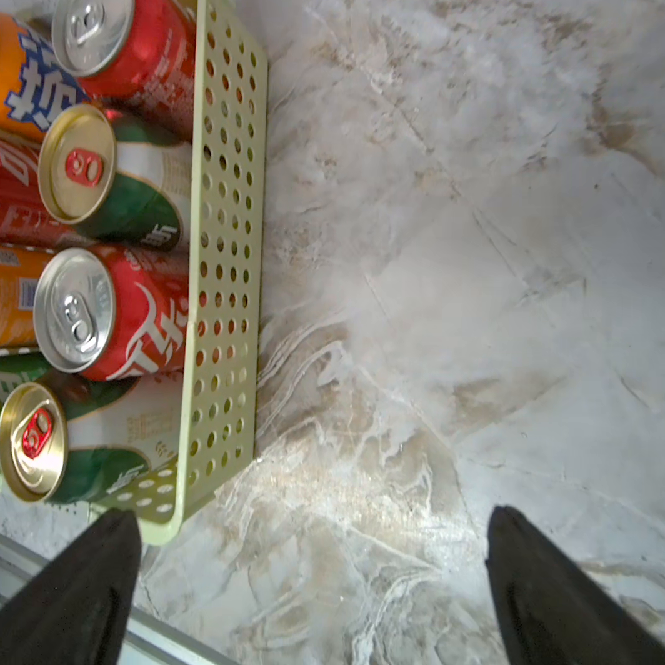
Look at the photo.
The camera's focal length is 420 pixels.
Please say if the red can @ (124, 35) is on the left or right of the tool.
left
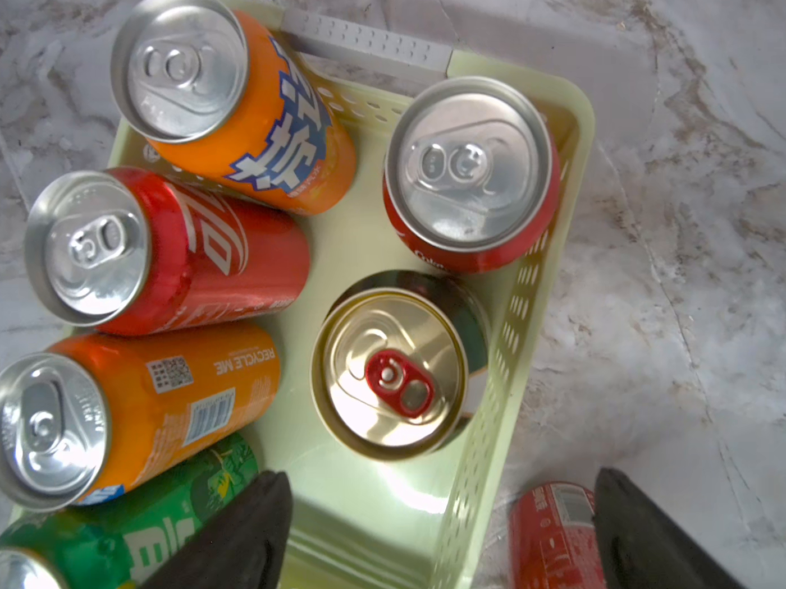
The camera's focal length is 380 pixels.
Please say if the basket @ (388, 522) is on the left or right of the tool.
left
